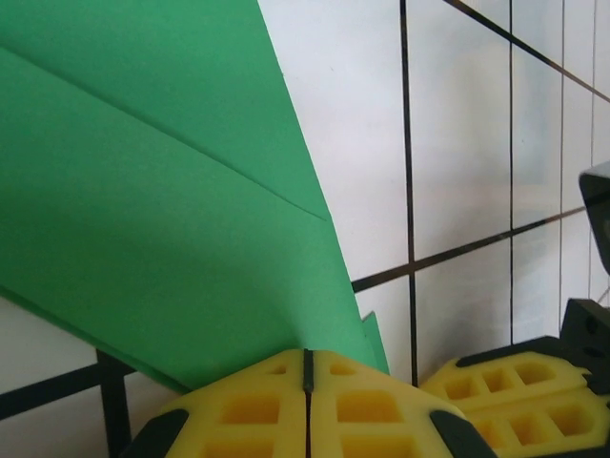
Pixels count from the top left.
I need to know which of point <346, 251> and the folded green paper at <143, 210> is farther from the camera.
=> Point <346, 251>
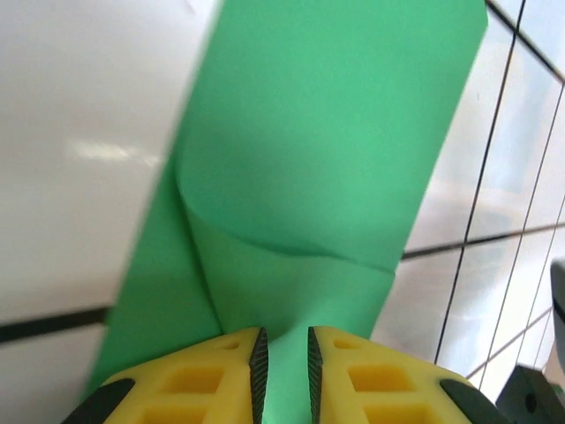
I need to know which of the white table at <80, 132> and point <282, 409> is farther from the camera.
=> Point <282, 409>
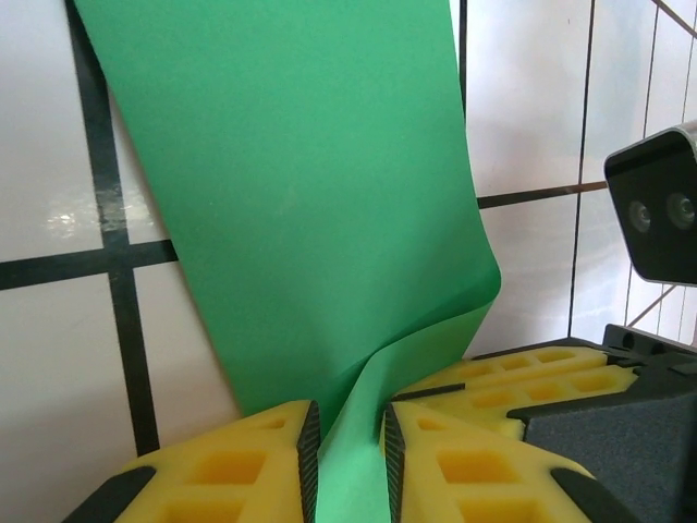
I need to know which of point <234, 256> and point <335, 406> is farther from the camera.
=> Point <335, 406>
